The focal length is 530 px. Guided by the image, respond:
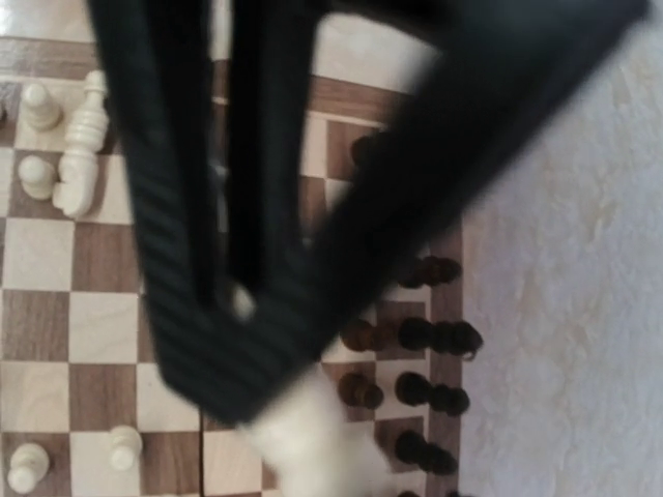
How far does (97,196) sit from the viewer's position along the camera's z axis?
223mm

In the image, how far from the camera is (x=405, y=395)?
0.862ft

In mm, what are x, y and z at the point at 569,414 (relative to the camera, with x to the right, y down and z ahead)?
(173, 119, 349)

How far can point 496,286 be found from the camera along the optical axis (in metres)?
0.33

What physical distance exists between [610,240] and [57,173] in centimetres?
37.4

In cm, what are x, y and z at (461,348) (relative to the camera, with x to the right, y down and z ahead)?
(6.0, 4.5, 23.1)

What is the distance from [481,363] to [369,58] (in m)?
0.20

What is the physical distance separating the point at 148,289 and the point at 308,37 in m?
0.05

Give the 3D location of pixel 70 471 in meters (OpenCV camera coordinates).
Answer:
(-0.112, 0.098, 0.208)

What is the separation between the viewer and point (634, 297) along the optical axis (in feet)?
1.26

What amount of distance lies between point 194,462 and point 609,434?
12.31 inches

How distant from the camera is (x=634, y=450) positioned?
0.38 m

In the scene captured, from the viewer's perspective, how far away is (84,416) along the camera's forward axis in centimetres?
21.2

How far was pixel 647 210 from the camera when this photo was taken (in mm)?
400

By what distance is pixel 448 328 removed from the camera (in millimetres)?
238

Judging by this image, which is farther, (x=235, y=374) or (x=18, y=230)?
(x=18, y=230)

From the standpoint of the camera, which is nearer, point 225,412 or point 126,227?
point 225,412

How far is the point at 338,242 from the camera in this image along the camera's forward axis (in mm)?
52

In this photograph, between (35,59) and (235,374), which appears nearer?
(235,374)

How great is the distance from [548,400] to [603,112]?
0.23 m

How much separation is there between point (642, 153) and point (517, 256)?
0.18m

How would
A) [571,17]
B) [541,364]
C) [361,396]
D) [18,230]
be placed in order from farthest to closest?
[541,364] → [361,396] → [18,230] → [571,17]

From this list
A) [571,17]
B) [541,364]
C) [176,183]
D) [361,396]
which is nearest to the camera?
[571,17]
